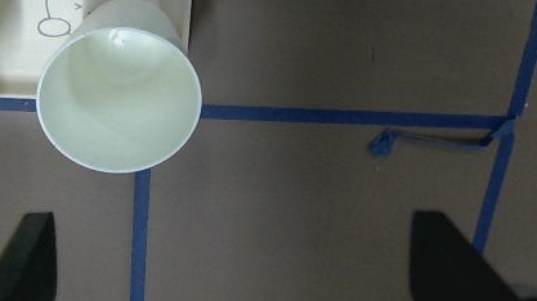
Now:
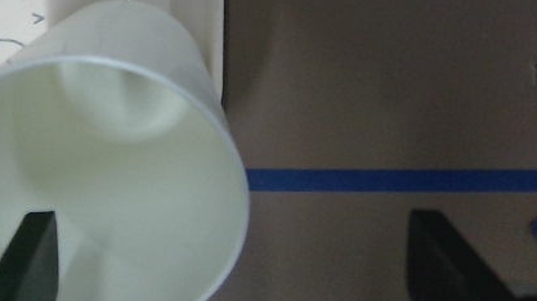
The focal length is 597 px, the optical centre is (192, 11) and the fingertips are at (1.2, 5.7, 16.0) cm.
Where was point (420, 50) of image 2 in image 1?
[306, 36]
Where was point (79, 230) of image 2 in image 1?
[105, 127]
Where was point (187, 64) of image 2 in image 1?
[169, 35]
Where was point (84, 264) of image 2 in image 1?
[109, 141]
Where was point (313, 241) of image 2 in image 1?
[238, 150]
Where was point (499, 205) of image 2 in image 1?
[349, 132]
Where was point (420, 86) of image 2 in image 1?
[305, 58]
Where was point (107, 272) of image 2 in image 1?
[122, 145]
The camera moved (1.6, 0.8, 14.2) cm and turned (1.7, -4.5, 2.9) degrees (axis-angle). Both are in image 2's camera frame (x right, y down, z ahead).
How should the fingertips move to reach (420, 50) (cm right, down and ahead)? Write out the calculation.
Same point in image 1: (306, 36)
Lens distortion: small
With the camera's turn undone = (306, 36) rotated by (-1.7, 4.5, -2.9) degrees = (357, 47)
Parallax in x = 357 − 420 = -63 px
Pixels from centre = 357 − 192 = 165 px
Depth = (focal length × move right − pixels from centre × move ahead) / parallax = (597 × 1.6 − 165 × 14.2) / (-63) = (955.2 − 2343) / (-63) = -1387.8 / (-63) = 22.0 cm
Right of the camera = (x − centre x) × depth / focal length = (420 − 192) × 22.0 / 597 = 8.4 cm
Down from the camera = (y − centre y) × depth / focal length = (50 − 11) × 22.0 / 597 = 1.4 cm
Offset = (right, down, depth) − fingertips = (8.4, 1.4, 22.0) − (1.2, 5.7, 16.0) = (7.2, -4.3, 6.0) cm
Between the fingers? no
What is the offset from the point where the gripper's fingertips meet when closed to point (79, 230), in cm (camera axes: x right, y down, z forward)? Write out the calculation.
Same point in image 1: (105, 127)
Lens distortion: small
With the camera's turn undone = (105, 127) rotated by (-1.7, 4.5, -2.9) degrees = (158, 148)
Parallax in y = 148 − 230 = -82 px
Pixels from centre = 148 − 11 = 137 px
Depth = (focal length × move down − pixels from centre × move ahead) / parallax = (597 × 0.8 − 137 × 14.2) / (-82) = (477.6 − 1945.4) / (-82) = -1467.8 / (-82) = 17.9 cm
Right of the camera = (x − centre x) × depth / focal length = (79 − 192) × 17.9 / 597 = -3.4 cm
Down from the camera = (y − centre y) × depth / focal length = (230 − 11) × 17.9 / 597 = 6.6 cm
Offset = (right, down, depth) − fingertips = (-3.4, 6.6, 17.9) − (1.2, 5.7, 16.0) = (-4.6, 0.9, 1.9) cm
Between the fingers? no
